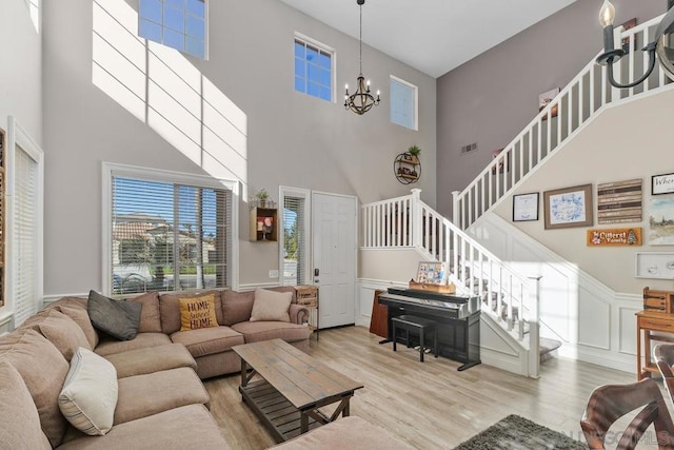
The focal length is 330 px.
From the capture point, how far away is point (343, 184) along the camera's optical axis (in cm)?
600

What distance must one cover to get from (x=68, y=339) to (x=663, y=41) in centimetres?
360

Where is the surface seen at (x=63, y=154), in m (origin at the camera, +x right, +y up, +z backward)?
(-3.06, 0.79, -3.66)

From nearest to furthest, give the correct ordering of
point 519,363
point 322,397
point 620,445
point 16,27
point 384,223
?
point 620,445
point 322,397
point 16,27
point 519,363
point 384,223

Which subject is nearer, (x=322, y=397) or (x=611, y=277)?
(x=322, y=397)

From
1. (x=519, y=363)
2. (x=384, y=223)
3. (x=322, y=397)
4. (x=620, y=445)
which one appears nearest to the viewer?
(x=620, y=445)

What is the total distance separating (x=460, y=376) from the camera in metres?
3.65

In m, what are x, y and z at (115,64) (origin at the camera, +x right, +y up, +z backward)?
(-2.69, 1.95, -3.97)

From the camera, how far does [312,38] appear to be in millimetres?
5754

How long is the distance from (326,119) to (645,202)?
4578 mm

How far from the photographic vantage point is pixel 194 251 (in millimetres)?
4504

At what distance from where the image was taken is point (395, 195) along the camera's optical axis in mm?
6762

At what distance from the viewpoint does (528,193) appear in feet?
16.0

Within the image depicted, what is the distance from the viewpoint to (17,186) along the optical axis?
2.88m

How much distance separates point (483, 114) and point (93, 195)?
22.1 ft

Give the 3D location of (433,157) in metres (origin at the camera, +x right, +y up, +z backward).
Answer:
(2.22, 1.56, -7.54)

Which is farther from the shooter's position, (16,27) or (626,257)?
(626,257)

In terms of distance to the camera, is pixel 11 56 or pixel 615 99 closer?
pixel 11 56

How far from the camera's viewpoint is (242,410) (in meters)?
2.93

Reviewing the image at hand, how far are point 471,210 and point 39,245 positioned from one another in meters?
6.08

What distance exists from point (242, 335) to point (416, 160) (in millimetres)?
5184

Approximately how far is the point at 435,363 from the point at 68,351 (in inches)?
144

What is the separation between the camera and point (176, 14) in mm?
4512
